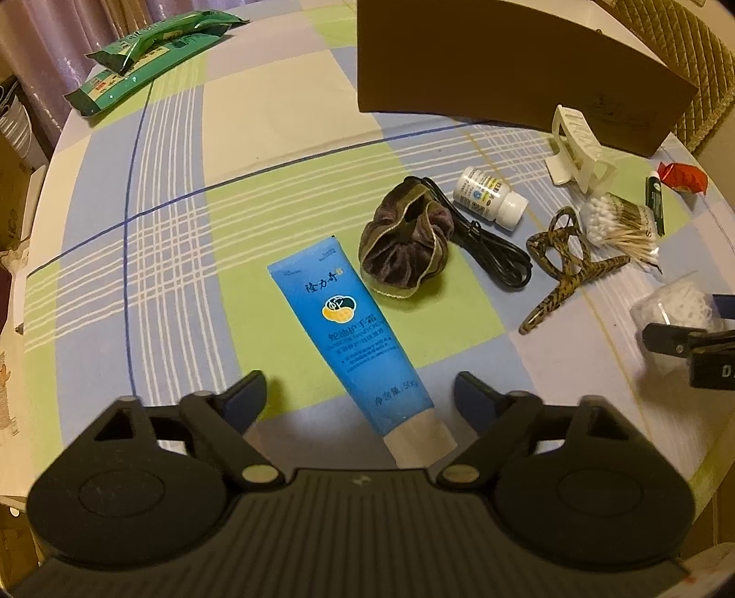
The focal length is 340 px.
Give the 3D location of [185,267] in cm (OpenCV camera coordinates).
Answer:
(-11.4, -1.6, 19.9)

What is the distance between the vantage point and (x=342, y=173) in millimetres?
232

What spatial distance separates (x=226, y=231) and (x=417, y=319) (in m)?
0.134

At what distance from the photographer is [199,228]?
21.1cm

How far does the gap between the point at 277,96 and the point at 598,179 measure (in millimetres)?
277

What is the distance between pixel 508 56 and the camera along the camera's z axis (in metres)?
0.195

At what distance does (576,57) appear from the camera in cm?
18.0

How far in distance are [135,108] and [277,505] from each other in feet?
1.336

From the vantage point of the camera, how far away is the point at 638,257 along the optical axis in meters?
0.197

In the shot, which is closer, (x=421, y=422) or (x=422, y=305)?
(x=421, y=422)

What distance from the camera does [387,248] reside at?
0.164 metres

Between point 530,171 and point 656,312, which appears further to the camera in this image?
point 530,171

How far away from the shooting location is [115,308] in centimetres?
18.5

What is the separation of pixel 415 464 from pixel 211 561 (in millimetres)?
108

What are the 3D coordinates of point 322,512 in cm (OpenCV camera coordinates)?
(-0.7, 3.8, 5.0)

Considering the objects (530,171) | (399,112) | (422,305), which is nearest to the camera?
(422,305)

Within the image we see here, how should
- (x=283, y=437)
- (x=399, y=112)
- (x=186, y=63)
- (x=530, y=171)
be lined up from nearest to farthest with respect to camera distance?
(x=283, y=437), (x=530, y=171), (x=399, y=112), (x=186, y=63)

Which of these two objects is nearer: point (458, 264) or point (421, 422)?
point (421, 422)

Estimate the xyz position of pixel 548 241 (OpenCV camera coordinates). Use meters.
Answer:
(0.111, -0.030, 0.182)

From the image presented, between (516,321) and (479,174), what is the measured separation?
9.5cm

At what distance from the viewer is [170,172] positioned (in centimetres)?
23.3

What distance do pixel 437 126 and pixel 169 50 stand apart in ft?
1.145

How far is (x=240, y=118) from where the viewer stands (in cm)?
25.9
